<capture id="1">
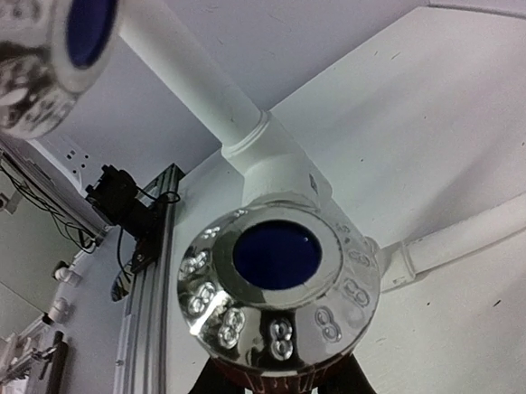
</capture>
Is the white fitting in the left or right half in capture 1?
Left.
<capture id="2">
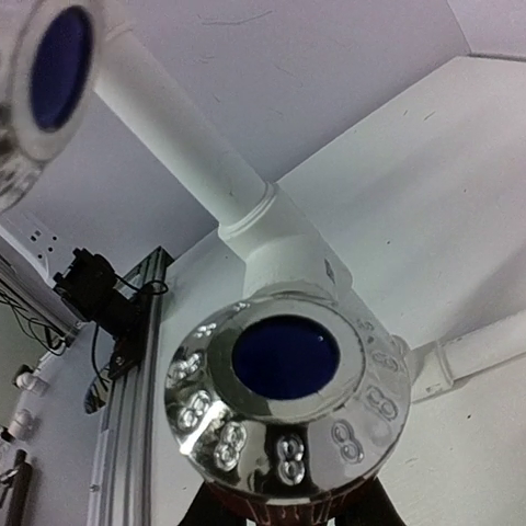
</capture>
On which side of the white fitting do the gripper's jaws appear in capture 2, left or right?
Right.
